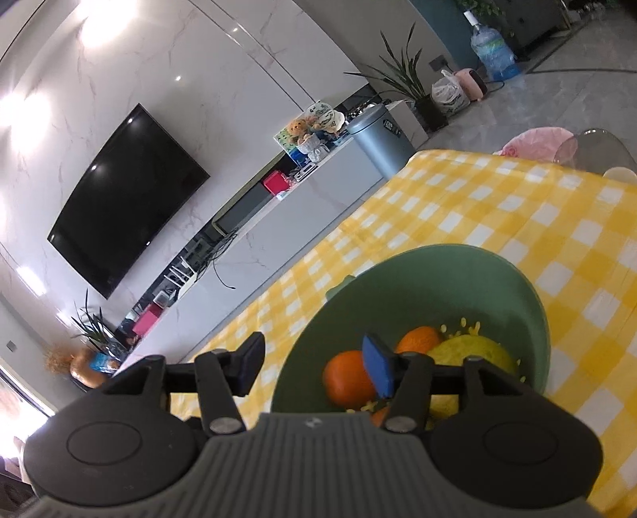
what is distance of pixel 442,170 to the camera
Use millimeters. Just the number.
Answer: 430
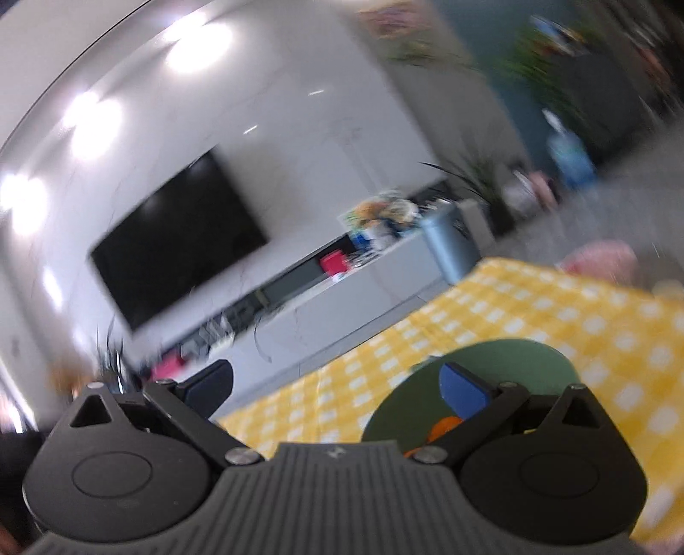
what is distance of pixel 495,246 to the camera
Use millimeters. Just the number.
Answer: 1747
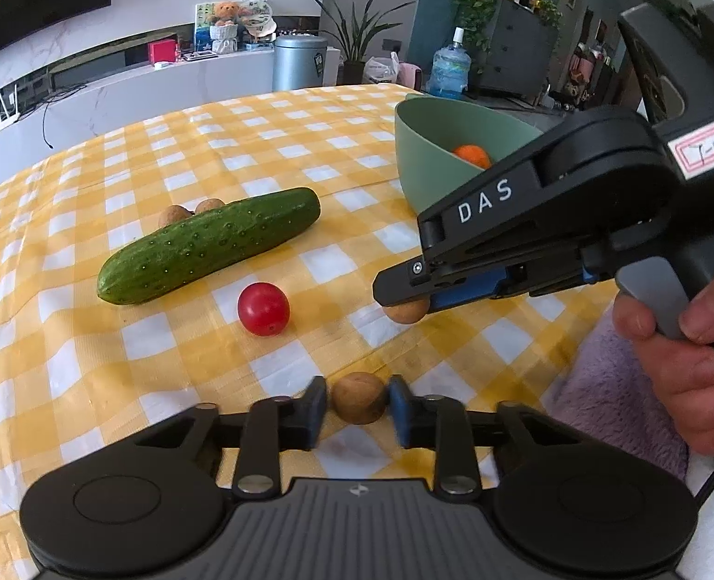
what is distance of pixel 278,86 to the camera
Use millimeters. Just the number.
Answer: 1384
